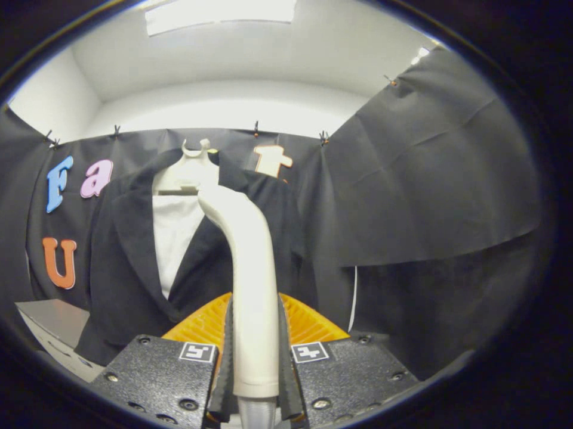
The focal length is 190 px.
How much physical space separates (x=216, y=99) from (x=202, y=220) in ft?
3.913

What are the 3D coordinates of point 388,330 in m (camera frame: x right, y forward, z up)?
(0.440, 0.545, -0.527)

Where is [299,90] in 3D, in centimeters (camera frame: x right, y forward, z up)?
(15.2, 120.0, 111.6)

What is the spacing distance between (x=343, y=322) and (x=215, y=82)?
1.942 metres

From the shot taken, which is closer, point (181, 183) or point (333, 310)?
point (181, 183)

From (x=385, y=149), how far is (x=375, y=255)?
0.413 meters

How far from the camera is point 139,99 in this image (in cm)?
87.8

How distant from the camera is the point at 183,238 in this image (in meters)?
0.251

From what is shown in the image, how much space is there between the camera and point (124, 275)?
0.632ft

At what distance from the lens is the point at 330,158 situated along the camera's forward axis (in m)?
0.904

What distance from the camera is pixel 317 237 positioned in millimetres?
848

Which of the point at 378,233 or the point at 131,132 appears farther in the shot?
the point at 131,132

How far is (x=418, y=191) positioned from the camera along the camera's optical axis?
44.9 centimetres

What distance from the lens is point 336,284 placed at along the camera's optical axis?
769mm

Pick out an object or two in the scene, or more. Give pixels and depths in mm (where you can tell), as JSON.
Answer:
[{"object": "white shirt", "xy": [172, 238], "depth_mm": 247}, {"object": "white hanger", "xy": [190, 170]}, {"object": "white garment steamer", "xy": [247, 262]}, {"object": "dark suit jacket", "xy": [128, 262], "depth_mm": 202}]

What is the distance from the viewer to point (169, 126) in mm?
811

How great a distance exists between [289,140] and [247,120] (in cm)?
28.1

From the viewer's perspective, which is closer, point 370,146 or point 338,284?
point 370,146
